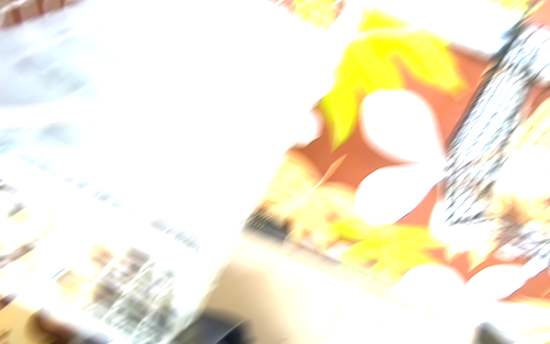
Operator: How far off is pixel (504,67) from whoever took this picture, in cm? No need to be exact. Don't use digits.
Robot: Twenty-six centimetres
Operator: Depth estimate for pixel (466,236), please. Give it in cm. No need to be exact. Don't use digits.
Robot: Forty-four centimetres
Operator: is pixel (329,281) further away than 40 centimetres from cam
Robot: Yep
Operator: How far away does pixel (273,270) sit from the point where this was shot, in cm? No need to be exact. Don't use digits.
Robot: Fifty-two centimetres
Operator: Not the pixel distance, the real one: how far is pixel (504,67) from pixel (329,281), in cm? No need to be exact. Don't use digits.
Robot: Thirty-seven centimetres
